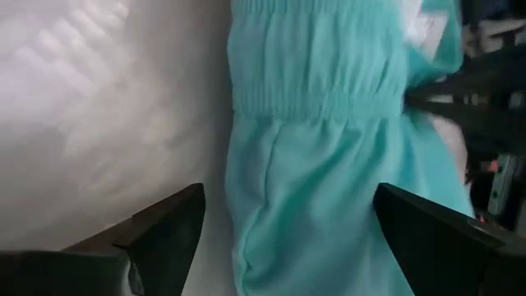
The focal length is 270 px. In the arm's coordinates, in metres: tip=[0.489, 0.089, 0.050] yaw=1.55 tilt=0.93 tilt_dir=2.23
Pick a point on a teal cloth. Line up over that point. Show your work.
Teal cloth: pixel (312, 123)
Where the gripper would land: (289, 196)
Error right in the picture: about -0.002 m
Error up in the picture: about 0.028 m
Picture right, in the arm's axes = (cos(yaw), sin(yaw)) = (cos(1.55), sin(1.55)) = (0.021, 1.000)
Picture up, in the arm's axes = (-sin(yaw), cos(yaw)) = (-1.000, 0.021)
Move = error right * picture right + error up * picture up = -0.002 * (0.021, 1.000) + 0.028 * (-1.000, 0.021) = (-0.028, -0.001) m
Goal = tip + move = (0.489, 0.089) + (-0.028, -0.001) = (0.461, 0.088) m
Distance to move = sqrt((-0.028)^2 + (-0.001)^2) = 0.028 m
Lined up already (within 0.02 m)? 0.028 >= 0.02, so no
